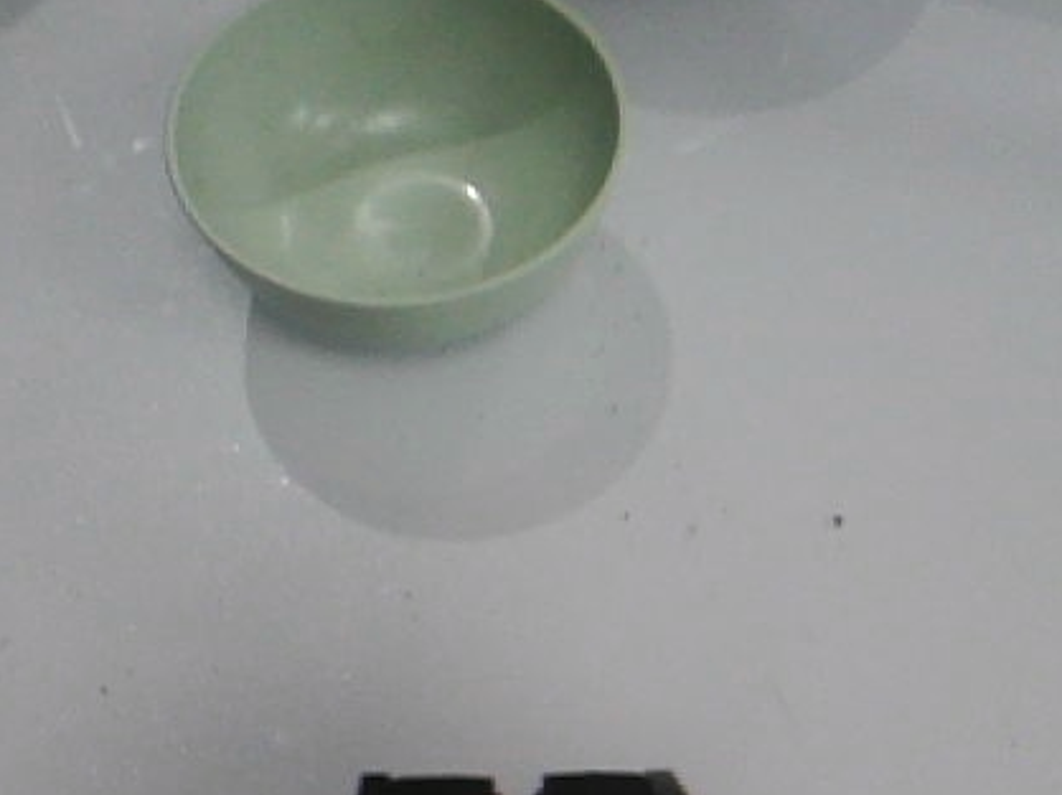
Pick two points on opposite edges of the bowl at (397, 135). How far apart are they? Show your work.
Physical size ≈ 13.1 cm
Opposite edges: (168, 154), (616, 154)
Size in pixels = 616 - 168 = 448 px
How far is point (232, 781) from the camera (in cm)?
34.1
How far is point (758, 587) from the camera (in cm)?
36.5
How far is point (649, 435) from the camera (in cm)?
38.8
